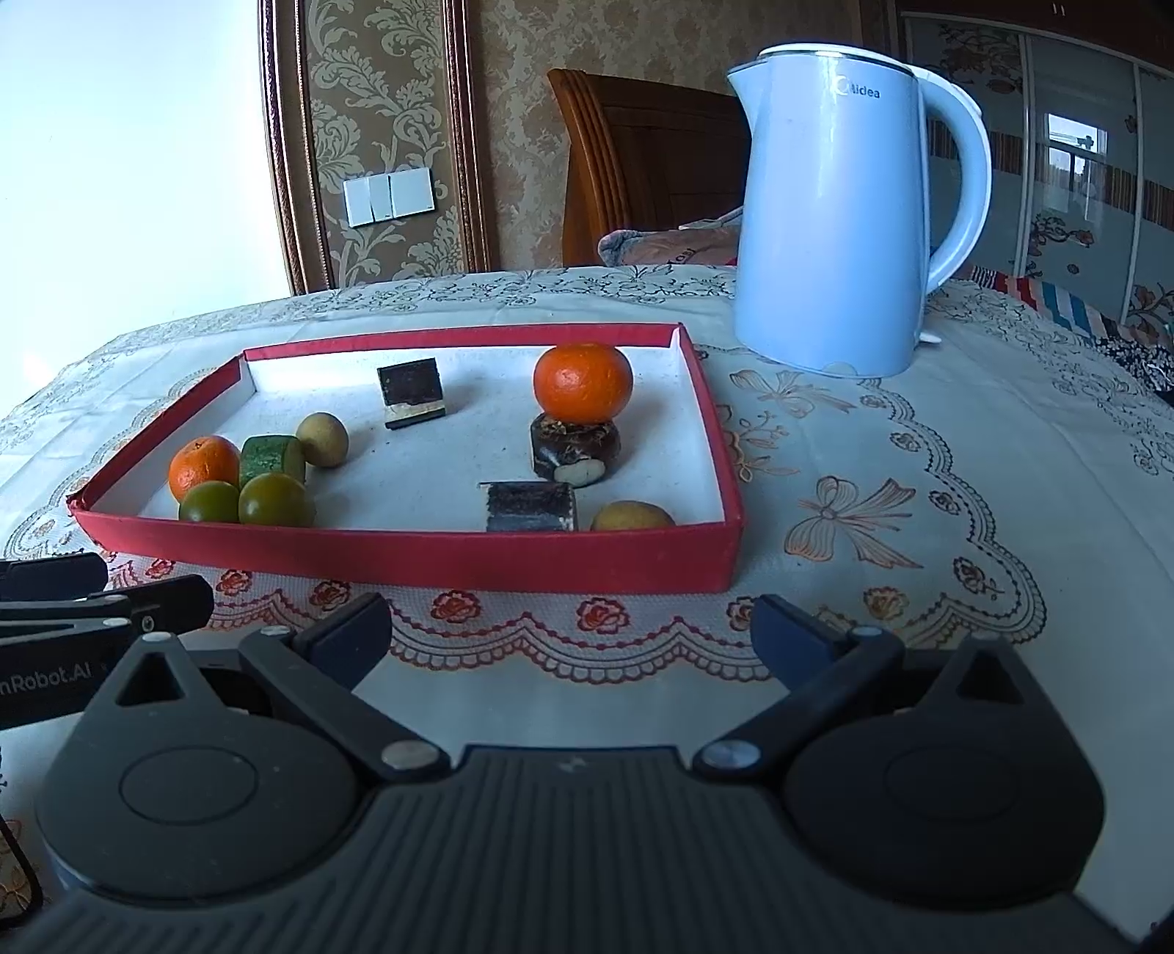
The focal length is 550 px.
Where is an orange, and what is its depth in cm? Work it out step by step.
Pixel: (580, 382)
Opposite edges: (533, 384), (632, 384)
Span in the image = 632 − 533 = 99 px
Physical span ≈ 4.3 cm
Distance from the camera = focal length × physical span / span in the image = 550 × 4.3 / 99 = 23.9 cm
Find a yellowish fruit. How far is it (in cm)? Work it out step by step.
Pixel: (621, 514)
Opposite edges: (596, 515), (669, 515)
Span in the image = 669 − 596 = 73 px
Physical span ≈ 2.6 cm
Distance from the camera = focal length × physical span / span in the image = 550 × 2.6 / 73 = 19.6 cm
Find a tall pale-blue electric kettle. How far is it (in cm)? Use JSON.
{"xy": [837, 269], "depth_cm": 31.9}
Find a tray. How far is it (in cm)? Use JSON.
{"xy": [401, 511], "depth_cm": 23.9}
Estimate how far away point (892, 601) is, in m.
0.173
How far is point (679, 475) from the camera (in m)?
0.249
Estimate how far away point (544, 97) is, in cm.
105.8
